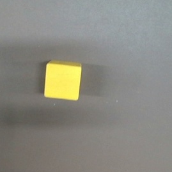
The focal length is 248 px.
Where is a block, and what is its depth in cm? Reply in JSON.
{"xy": [63, 80], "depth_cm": 36.5}
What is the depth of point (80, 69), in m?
0.36
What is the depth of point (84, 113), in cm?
42.6
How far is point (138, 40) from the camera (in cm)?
38.6
